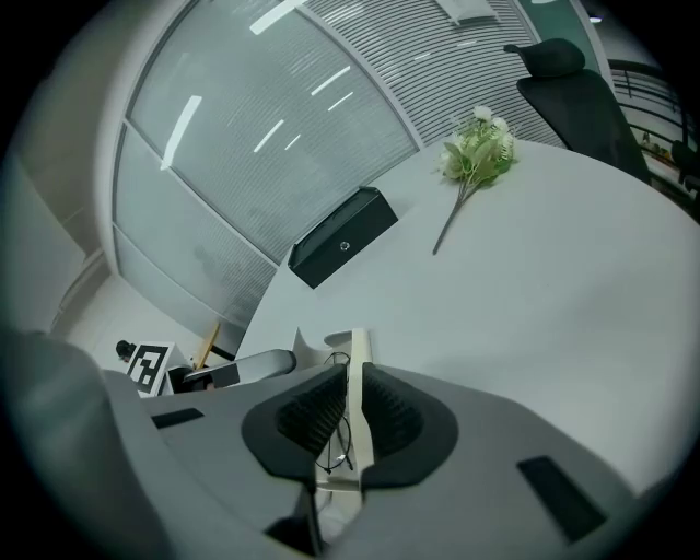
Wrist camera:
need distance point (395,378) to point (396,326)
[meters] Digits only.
0.11
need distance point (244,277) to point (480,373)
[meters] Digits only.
1.47
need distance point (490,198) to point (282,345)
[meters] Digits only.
0.46
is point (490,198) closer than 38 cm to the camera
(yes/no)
Yes
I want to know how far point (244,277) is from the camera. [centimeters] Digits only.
120
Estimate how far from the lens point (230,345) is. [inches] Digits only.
78
